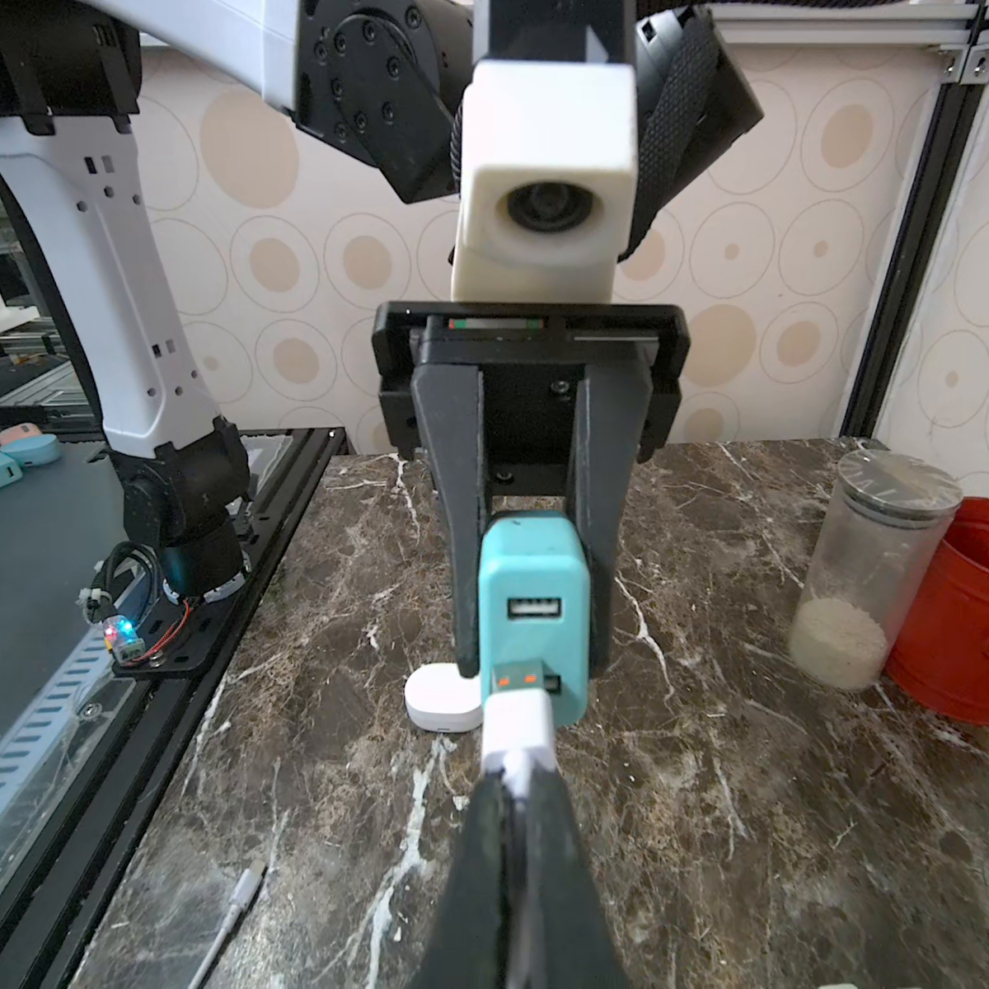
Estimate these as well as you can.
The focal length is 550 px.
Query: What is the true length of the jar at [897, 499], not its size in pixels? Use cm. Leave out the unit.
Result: 16.1
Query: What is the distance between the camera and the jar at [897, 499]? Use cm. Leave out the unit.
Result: 33.0
